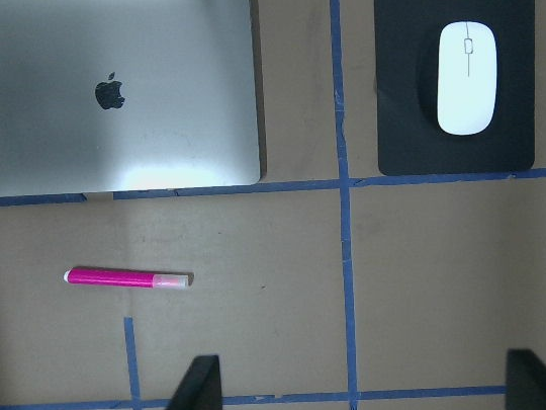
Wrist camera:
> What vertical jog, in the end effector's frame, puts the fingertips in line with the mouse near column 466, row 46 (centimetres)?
17 up
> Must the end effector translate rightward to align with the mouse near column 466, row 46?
yes
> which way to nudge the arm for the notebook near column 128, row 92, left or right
left
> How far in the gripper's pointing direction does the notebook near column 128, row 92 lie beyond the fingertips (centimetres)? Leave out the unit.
35
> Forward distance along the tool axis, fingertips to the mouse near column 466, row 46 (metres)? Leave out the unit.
0.33
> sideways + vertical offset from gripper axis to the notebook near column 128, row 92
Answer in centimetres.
22 to the left; 13 up
